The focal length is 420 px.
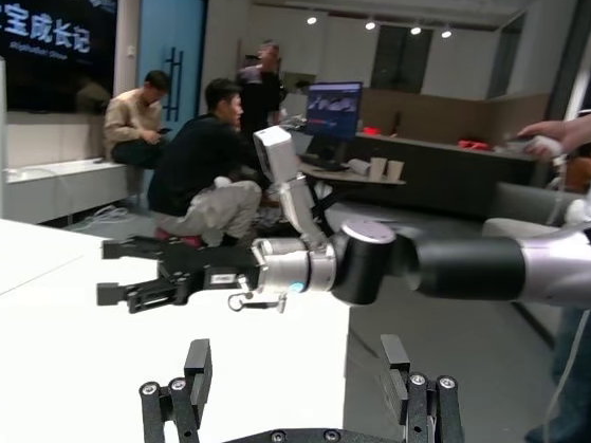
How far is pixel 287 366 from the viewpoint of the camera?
1.790 ft

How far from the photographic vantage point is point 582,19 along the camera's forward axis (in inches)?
171.76

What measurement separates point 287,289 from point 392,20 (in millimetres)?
6058

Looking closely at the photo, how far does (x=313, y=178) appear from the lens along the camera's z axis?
2.49 m

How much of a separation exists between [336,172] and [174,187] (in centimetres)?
102.1

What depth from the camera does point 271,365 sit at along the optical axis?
54.4cm

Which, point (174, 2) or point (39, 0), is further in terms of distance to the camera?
point (174, 2)

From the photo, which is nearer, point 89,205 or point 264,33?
point 89,205

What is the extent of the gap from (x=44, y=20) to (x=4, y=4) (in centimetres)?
29.4

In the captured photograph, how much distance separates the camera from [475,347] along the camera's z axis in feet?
6.72

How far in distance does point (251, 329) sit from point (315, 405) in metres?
0.18

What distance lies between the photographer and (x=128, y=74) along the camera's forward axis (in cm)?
357.6

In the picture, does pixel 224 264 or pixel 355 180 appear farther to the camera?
pixel 355 180

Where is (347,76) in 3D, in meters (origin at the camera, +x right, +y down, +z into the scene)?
(0.723, -2.034, 5.887)

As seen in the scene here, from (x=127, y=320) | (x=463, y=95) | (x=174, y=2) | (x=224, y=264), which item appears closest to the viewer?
(x=224, y=264)

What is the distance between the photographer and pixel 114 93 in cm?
333.4

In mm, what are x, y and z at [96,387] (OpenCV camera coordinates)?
(-225, 188, 457)

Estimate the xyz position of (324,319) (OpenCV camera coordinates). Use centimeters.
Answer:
(4.6, 16.1, 68.5)

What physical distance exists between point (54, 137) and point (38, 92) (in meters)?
0.32

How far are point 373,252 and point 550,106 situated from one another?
508.6cm

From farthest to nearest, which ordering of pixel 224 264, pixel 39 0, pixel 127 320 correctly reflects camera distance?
1. pixel 39 0
2. pixel 127 320
3. pixel 224 264

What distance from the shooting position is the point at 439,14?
5546 mm

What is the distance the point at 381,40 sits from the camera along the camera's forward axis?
5.72m
